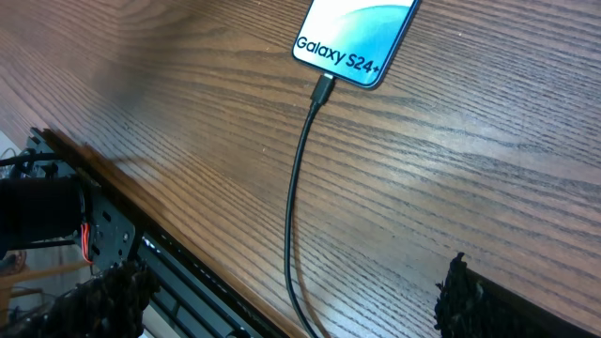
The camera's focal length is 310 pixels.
(1) Is the phone rightward of where the gripper currently is?
Solution: Yes
(2) What's the approach-axis offset to the phone from the fingertips? Use a full sentence.
Solution: The approach depth from the fingertips to the phone is about 0.166 m.
(3) Quick one: in the hand's frame, is the phone up or down from the tool line, and how far? Use a full sentence.
Solution: The vertical component of the phone's offset from the gripper axis, in the wrist image, is 0.071 m up.
